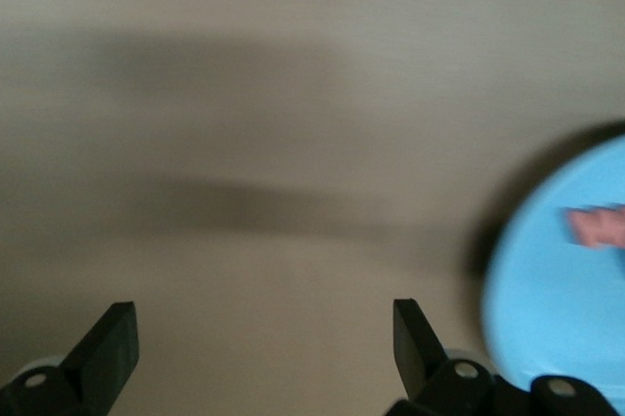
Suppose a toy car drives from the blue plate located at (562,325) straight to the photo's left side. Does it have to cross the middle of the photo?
yes
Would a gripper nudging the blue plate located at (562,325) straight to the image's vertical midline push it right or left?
left
